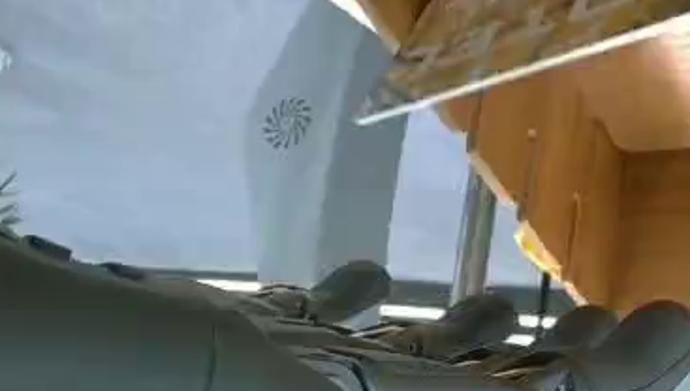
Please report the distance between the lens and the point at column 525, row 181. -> Roughly 20.0 centimetres.
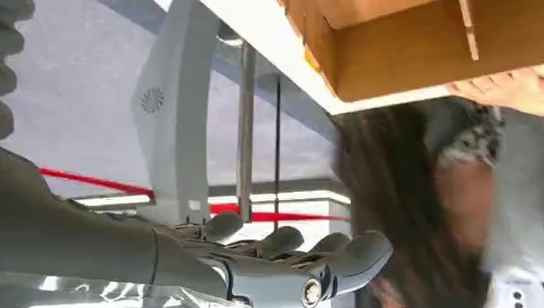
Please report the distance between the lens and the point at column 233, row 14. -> Roughly 41.9 centimetres.
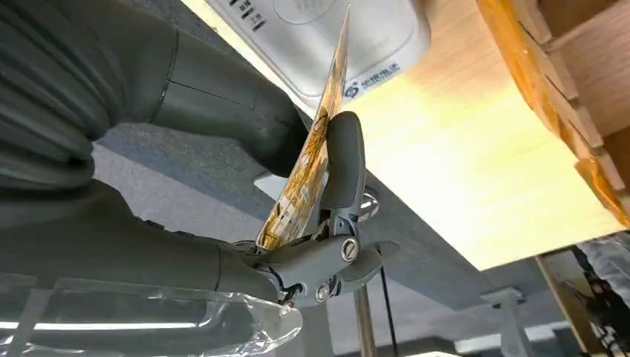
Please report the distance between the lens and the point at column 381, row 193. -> Roughly 174.2 centimetres.
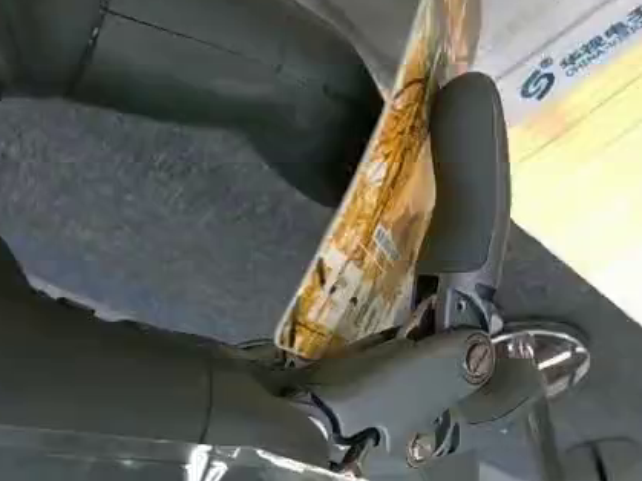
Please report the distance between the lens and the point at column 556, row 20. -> Roughly 15.2 centimetres.
